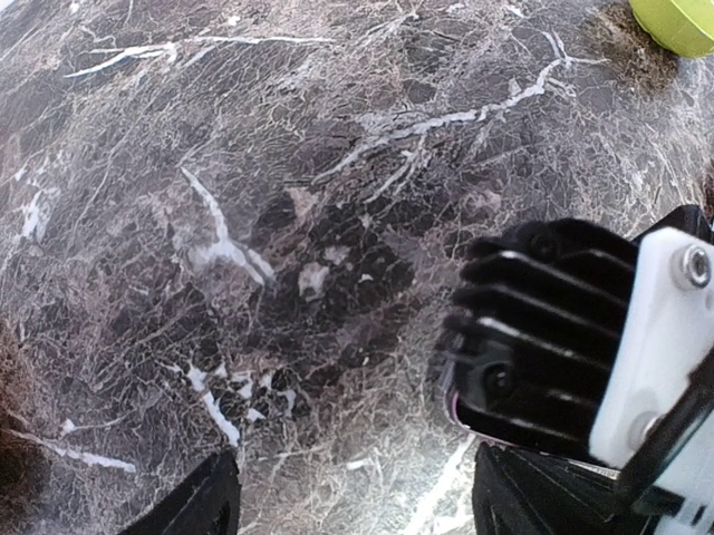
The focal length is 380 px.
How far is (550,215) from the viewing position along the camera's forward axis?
175mm

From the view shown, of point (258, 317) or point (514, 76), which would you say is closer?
point (258, 317)

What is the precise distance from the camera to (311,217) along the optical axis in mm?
167

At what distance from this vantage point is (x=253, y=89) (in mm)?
177

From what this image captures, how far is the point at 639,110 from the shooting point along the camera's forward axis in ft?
0.639

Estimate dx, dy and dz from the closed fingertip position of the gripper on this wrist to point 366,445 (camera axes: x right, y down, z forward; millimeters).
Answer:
(5, 21, 59)

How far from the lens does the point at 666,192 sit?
0.606 feet

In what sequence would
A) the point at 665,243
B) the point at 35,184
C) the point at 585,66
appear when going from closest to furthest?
the point at 665,243 → the point at 35,184 → the point at 585,66

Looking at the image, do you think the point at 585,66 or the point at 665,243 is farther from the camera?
the point at 585,66

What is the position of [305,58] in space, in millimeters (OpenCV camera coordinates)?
(-23, -112, 182)

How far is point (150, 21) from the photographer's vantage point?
184mm

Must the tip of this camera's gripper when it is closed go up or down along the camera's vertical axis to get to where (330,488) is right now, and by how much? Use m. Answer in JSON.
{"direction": "down", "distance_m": 0.041}

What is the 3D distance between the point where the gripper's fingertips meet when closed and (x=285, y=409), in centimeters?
6.7

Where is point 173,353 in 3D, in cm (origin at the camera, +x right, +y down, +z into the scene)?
(-7.6, 3.7, 15.3)

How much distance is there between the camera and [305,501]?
5.72 inches

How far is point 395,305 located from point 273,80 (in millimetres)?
128

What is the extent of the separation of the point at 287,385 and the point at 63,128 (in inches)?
7.51

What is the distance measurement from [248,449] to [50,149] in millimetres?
194

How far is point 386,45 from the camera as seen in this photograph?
18.7 cm

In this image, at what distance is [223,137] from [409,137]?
9.0cm

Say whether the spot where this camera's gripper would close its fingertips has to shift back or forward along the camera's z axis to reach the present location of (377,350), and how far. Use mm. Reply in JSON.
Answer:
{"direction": "forward", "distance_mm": 66}

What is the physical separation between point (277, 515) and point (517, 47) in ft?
0.937

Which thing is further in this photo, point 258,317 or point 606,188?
point 606,188

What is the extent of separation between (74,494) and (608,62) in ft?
1.379

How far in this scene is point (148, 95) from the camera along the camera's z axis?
17.4 centimetres

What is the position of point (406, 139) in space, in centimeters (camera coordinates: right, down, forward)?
(2.8, -6.2, 17.7)

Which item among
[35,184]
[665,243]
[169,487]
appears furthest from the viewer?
[35,184]
